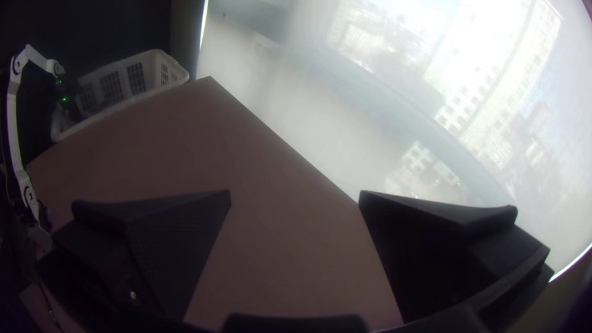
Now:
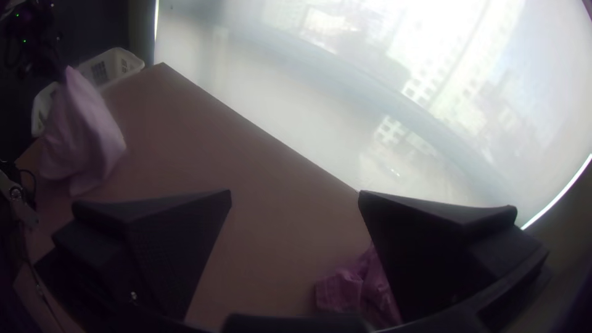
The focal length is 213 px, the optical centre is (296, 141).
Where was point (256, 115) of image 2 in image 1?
[311, 150]
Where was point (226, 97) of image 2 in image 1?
[279, 125]
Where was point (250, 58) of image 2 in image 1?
[314, 89]
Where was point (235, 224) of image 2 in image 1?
[296, 290]
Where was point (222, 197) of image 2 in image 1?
on the gripper
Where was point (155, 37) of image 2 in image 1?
[200, 43]
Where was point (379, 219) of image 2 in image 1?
on the gripper
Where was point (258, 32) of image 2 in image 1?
[328, 61]
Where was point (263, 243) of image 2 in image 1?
[323, 309]
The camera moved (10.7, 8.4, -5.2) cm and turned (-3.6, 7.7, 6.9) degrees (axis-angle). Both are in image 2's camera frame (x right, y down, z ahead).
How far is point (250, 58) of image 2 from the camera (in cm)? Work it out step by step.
Same point in image 1: (314, 89)
Lens distortion: too large to triangulate
Estimated depth ~ 68.3 cm
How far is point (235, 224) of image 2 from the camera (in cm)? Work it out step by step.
Same point in image 1: (296, 290)
Lens distortion: too large to triangulate
Estimated depth ~ 37.8 cm
